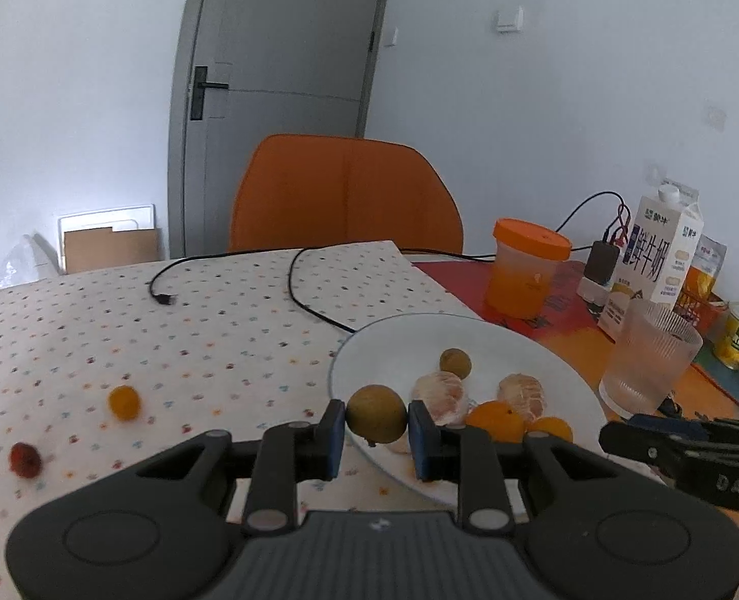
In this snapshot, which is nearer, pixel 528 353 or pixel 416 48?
pixel 528 353

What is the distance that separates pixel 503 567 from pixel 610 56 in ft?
3.304

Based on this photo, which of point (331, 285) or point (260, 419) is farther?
point (331, 285)

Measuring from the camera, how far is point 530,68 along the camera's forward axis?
0.839m

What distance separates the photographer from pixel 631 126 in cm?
62.9

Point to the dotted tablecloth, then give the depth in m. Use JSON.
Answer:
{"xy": [129, 326], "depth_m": 0.314}

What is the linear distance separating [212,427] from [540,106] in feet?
3.362

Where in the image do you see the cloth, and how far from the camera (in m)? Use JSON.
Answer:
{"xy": [188, 353], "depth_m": 0.297}

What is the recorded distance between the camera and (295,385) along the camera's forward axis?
0.930 ft

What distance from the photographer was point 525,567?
4.3cm

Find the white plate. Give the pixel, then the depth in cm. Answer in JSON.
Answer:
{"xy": [362, 346], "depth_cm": 28.7}

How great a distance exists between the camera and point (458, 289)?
51.1 centimetres

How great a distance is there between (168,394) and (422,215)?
0.640m

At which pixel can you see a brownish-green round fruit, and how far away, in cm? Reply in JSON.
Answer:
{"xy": [376, 412], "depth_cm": 13.8}

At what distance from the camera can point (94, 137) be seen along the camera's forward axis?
1.145 m

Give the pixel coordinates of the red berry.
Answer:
(25, 458)

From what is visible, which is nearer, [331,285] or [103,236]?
[331,285]

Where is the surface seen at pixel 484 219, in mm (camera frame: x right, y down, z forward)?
(348, -248, 1109)

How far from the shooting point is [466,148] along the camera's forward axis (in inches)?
44.40

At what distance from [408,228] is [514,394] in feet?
1.818

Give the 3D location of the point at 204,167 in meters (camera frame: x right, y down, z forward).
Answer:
(-0.696, -0.568, 1.433)

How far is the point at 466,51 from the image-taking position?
3.400 ft
